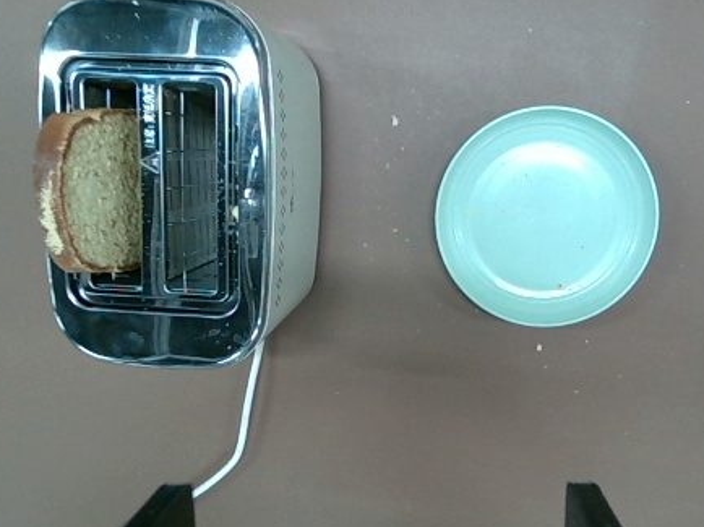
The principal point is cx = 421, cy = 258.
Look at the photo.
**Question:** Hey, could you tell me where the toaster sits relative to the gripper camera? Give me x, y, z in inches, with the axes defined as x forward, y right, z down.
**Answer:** (15.6, -4.9, -4.0)

